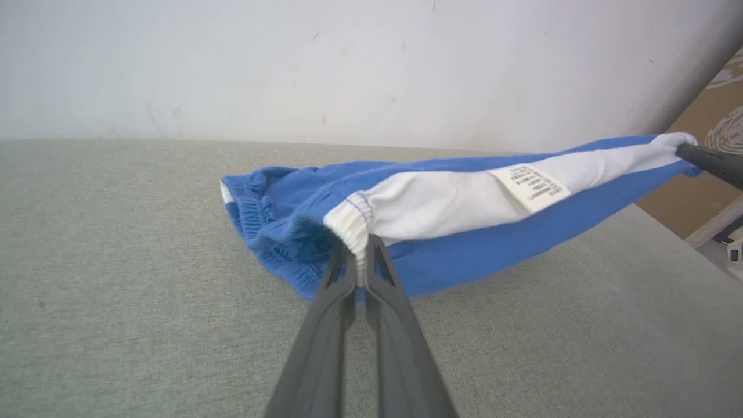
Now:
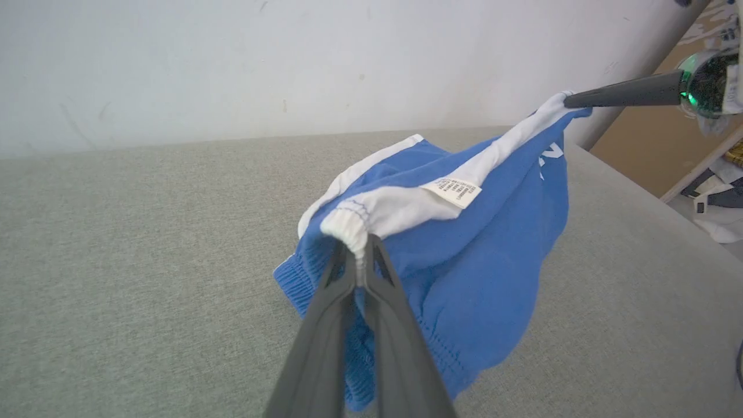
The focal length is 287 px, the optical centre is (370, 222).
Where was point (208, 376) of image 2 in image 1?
[248, 303]
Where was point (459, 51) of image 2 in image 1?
[484, 82]
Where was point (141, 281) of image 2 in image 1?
[203, 233]
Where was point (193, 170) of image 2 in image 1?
[247, 161]
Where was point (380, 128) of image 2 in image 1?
[406, 146]
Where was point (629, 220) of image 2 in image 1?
[634, 245]
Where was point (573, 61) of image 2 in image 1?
[597, 98]
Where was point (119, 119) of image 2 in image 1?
[188, 118]
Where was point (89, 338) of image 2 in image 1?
[163, 265]
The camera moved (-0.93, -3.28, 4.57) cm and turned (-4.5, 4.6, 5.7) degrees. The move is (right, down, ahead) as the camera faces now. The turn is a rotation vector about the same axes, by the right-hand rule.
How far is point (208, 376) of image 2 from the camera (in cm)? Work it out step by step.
Same point in image 1: (248, 303)
Lens distortion: small
Without the rotation = (248, 303) rotated by (4.5, -4.6, -5.7) degrees = (231, 295)
Shift in y = 295 - 376 = -81 px
Pixels from centre = 295 - 222 = 73 px
Depth = (focal length * move down - pixels from centre * move ahead) / shift = (287 * (-3.28) - 73 * 4.57) / (-81) = (-941.36 - 333.61) / (-81) = -1274.97 / (-81) = 15.7 cm
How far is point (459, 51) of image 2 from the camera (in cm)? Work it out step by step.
Same point in image 1: (484, 82)
Lens distortion: small
Without the rotation = (484, 82) rotated by (4.5, -4.6, -5.7) degrees = (447, 47)
Shift in x = 447 - 459 = -12 px
Pixels from centre = 447 - 370 = 77 px
Depth = (focal length * move right - pixels from centre * move ahead) / shift = (287 * (-0.93) - 77 * 4.57) / (-12) = (-266.91 - 351.89) / (-12) = -618.8 / (-12) = 51.6 cm
